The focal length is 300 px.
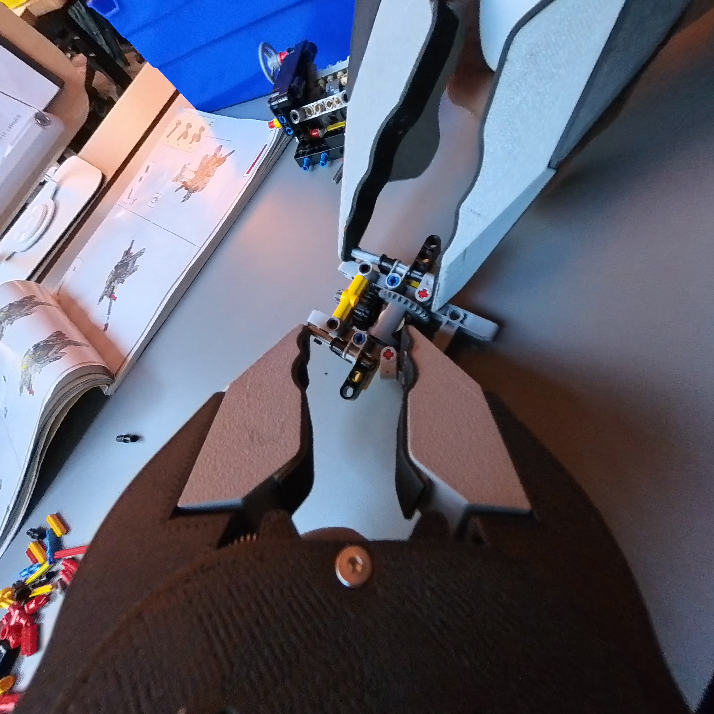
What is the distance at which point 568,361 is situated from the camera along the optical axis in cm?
13.0

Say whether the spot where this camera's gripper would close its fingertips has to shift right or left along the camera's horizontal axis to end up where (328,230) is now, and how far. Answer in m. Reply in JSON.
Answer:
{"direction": "left", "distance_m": 0.020}

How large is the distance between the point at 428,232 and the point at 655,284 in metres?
0.11

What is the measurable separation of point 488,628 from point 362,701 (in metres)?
0.02

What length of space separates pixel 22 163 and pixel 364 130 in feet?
1.29

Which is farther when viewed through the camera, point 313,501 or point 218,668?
point 313,501

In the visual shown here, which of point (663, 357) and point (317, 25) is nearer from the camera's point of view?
point (663, 357)

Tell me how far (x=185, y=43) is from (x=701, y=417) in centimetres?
43.4

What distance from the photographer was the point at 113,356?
0.817ft

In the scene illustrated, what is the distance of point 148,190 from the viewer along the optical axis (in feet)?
1.05

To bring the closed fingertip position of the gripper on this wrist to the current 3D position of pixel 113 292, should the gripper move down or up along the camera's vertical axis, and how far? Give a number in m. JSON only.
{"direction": "up", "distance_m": 0.045}

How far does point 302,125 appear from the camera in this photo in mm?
218

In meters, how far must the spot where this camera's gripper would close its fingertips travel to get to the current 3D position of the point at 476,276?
0.07

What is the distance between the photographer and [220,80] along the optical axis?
0.29 metres

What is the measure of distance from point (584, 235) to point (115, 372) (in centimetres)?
32.5

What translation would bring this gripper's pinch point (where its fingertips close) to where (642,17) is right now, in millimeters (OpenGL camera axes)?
(72, 70, 77)

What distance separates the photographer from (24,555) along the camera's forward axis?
0.22 m

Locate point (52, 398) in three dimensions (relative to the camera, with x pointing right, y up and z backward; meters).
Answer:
(-0.215, -0.030, -0.212)

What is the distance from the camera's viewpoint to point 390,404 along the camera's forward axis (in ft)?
0.50

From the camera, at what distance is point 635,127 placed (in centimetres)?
14.9

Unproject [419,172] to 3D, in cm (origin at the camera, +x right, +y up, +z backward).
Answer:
(3.4, 10.1, -16.4)

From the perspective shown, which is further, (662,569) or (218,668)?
(662,569)

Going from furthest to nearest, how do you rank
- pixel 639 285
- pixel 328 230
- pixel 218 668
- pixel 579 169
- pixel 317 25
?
pixel 317 25, pixel 328 230, pixel 579 169, pixel 639 285, pixel 218 668

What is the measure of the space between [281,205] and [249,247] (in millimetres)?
42

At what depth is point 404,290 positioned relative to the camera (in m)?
0.15

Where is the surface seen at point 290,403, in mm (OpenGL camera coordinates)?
(-20, -14, -89)

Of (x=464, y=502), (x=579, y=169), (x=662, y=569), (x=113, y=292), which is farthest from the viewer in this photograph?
(x=113, y=292)
